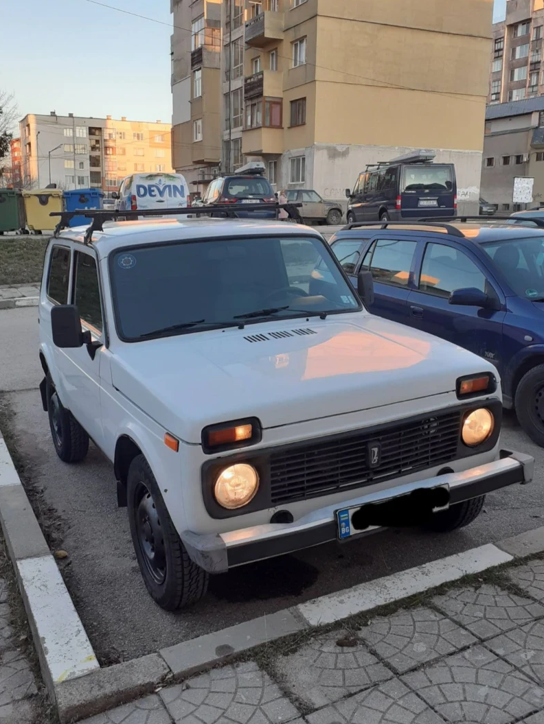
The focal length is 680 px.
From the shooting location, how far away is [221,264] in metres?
4.14

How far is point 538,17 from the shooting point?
7466 centimetres

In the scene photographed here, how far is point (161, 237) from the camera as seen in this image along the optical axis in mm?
4191

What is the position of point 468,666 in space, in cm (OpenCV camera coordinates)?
(83, 128, 287)

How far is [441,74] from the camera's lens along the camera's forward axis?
40151mm

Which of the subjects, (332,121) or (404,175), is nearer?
(404,175)

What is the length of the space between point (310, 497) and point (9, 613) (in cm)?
173

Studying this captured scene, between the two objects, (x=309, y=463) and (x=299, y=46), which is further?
(x=299, y=46)

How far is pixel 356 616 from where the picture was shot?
321cm

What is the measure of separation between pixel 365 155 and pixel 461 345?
3482 centimetres

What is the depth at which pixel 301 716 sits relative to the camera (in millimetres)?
2621

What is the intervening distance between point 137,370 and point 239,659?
1.44m

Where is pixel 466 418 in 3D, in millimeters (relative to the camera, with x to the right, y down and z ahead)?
(997, 292, 3488)

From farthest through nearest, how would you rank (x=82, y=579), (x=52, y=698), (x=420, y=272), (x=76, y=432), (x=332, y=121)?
(x=332, y=121), (x=420, y=272), (x=76, y=432), (x=82, y=579), (x=52, y=698)

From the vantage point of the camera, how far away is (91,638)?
128 inches

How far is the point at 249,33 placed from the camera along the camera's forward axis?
138 ft

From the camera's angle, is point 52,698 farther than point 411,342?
No

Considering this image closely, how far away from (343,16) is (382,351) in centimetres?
3886

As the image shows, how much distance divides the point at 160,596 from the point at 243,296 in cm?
176

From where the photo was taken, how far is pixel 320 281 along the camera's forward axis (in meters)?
4.48

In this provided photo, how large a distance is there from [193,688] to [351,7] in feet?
133

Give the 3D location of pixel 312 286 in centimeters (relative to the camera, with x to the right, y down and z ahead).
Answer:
(26, -49, 443)

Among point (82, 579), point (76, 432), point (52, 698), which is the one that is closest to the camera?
point (52, 698)
